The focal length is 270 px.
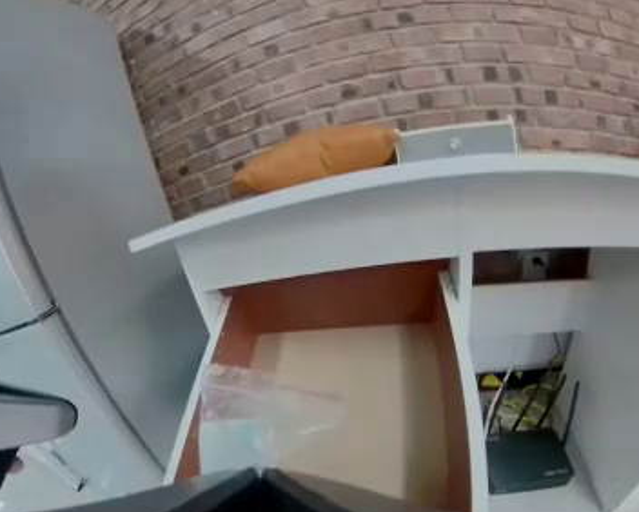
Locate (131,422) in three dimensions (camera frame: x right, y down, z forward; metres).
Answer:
(-0.426, 0.363, 0.452)

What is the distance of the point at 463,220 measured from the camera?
261mm

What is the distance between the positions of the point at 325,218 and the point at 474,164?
0.136 meters

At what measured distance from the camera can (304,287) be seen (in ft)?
1.214

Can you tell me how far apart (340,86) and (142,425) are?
101.8 centimetres

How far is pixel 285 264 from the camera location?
0.305m

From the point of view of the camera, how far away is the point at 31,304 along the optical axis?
0.318m

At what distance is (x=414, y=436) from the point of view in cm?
28.0

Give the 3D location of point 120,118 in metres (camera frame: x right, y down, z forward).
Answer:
(-0.536, -0.432, 0.664)

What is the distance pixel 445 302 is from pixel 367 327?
143 mm

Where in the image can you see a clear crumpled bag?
[267,394]

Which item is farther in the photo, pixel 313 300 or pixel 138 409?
pixel 138 409

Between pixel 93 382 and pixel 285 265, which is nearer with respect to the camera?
pixel 285 265

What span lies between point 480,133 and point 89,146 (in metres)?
0.857

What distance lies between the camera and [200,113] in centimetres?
79.8

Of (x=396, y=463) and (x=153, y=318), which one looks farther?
(x=153, y=318)

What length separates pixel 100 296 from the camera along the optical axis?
0.482 m

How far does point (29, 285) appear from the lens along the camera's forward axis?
0.324 meters
